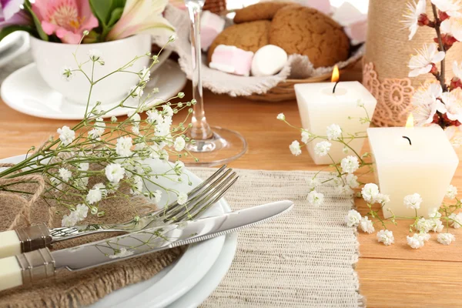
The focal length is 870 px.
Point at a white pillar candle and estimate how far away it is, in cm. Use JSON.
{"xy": [412, 166], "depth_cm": 69.5}
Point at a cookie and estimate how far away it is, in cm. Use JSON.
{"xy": [309, 35], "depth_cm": 89.7}
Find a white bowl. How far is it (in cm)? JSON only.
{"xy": [80, 83], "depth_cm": 86.2}
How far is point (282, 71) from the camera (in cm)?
86.3
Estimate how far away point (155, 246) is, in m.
0.596
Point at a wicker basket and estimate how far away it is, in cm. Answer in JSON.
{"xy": [289, 88], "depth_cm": 88.3}
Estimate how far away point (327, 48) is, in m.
0.902
